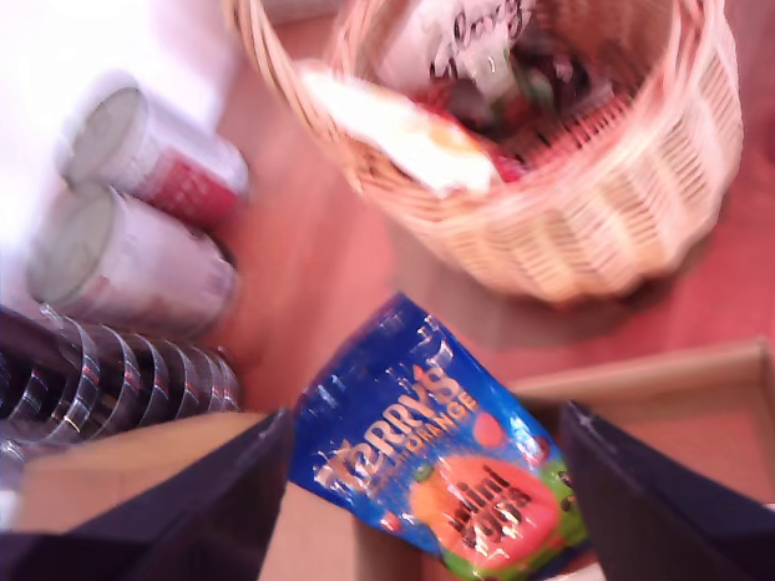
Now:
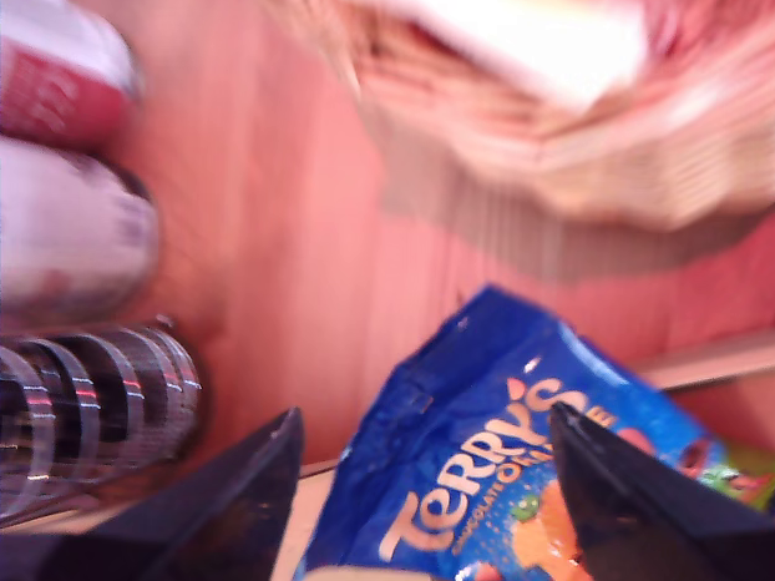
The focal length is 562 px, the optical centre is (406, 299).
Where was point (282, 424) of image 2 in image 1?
on the gripper
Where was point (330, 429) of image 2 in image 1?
hidden
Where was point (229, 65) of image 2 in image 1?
[308, 193]
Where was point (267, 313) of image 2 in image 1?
[291, 350]
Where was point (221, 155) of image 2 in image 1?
[289, 245]
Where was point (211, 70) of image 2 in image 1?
[296, 194]
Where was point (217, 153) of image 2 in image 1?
[287, 244]
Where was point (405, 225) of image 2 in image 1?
hidden
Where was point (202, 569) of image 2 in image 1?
on the gripper
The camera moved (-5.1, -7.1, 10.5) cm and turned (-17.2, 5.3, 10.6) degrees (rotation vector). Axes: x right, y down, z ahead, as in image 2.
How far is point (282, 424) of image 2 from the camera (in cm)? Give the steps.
Same point in image 1: it moves with the camera, so can't triangulate
Depth by eye ≈ 12.1 cm
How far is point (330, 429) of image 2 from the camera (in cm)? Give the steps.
Same point in image 1: hidden, so can't triangulate
Depth by eye ≈ 27.3 cm
